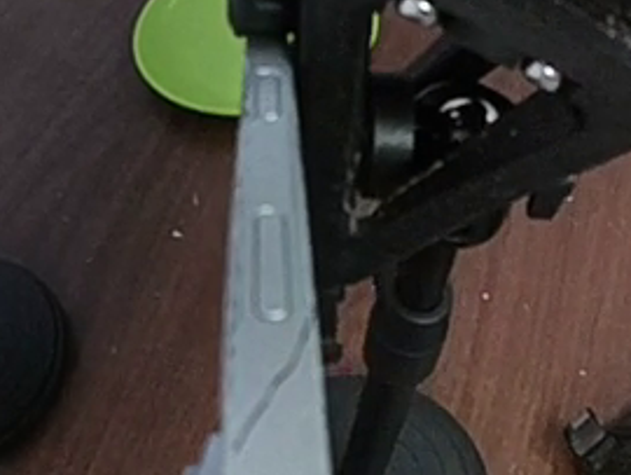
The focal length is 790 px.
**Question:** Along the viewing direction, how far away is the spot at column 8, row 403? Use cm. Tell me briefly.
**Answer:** Approximately 34.4 cm.

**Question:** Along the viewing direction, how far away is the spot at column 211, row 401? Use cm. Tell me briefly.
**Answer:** Approximately 35.9 cm.

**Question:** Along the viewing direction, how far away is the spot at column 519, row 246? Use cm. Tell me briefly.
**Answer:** Approximately 39.0 cm.

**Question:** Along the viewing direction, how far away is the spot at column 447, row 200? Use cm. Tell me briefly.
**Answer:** Approximately 13.4 cm.

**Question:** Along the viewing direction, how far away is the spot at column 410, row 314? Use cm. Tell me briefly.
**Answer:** Approximately 19.4 cm.

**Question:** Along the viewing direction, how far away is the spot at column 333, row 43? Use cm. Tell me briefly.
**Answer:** Approximately 11.0 cm.

